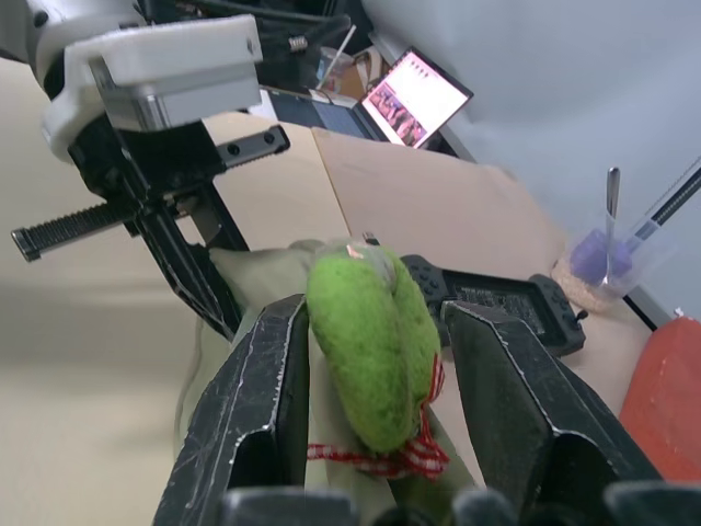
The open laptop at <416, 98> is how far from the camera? 102.3 cm
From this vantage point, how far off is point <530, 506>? 6.3 cm
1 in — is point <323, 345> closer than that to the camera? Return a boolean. false
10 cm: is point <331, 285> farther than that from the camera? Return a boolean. false
